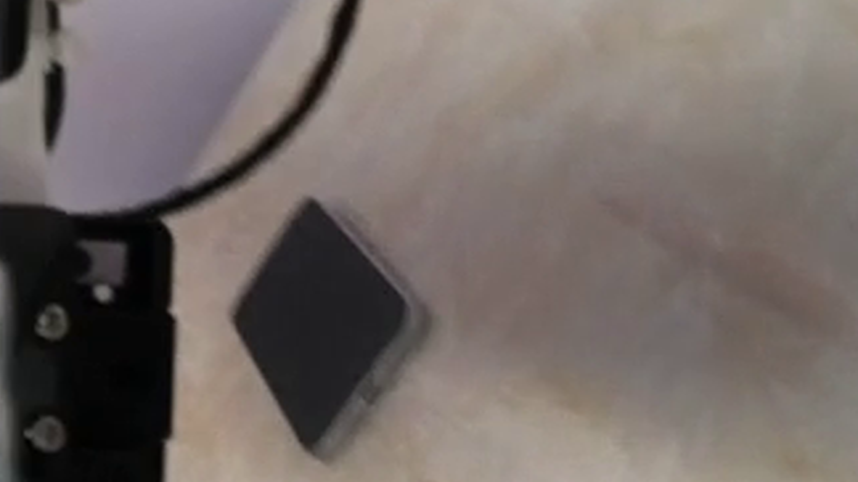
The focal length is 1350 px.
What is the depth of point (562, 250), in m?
0.44
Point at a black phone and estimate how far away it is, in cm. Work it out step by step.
Position in the image: (329, 324)
Endpoints: (270, 393), (375, 254)
Span in pixels = √((375 − 270)² + (393 − 254)²) = 174 px
True span ≈ 7.3 cm
Distance from the camera = focal length × true span / span in pixels = 1350 × 7.3 / 174 = 56.6 cm
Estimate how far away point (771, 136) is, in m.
0.38
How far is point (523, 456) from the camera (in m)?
0.41
